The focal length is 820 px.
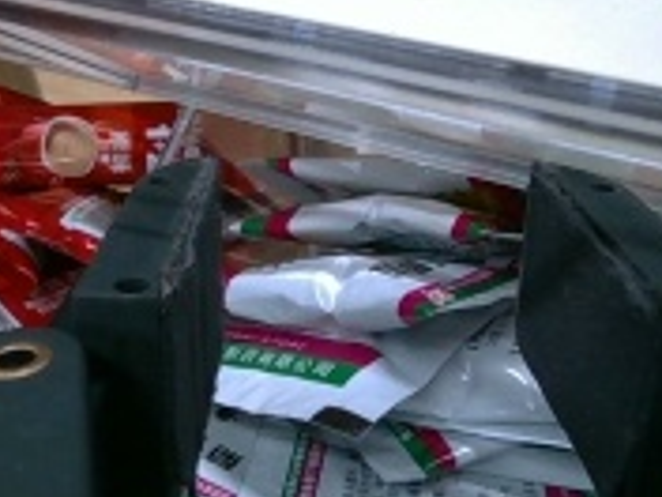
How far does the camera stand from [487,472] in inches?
6.54

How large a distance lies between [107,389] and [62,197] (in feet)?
0.382

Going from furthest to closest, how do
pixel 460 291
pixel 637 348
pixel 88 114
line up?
pixel 88 114
pixel 460 291
pixel 637 348

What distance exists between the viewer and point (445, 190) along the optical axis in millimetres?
178

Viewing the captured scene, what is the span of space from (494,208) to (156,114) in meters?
0.084

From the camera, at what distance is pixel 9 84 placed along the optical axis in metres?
0.212

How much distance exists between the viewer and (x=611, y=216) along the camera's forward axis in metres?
0.088

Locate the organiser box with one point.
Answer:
(415, 103)

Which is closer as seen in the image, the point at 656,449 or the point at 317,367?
the point at 656,449

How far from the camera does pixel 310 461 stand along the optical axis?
169mm

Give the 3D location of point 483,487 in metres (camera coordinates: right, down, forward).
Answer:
(0.029, 0.046, 0.162)

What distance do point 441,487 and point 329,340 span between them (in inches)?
1.40

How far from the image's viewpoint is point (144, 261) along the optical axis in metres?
0.079

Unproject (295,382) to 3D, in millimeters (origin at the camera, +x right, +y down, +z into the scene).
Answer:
(-7, 25, 156)

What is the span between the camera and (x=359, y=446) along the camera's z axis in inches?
6.46

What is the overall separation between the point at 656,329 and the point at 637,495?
1.8 cm

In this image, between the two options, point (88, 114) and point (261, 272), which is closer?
point (261, 272)

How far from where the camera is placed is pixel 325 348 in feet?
0.533
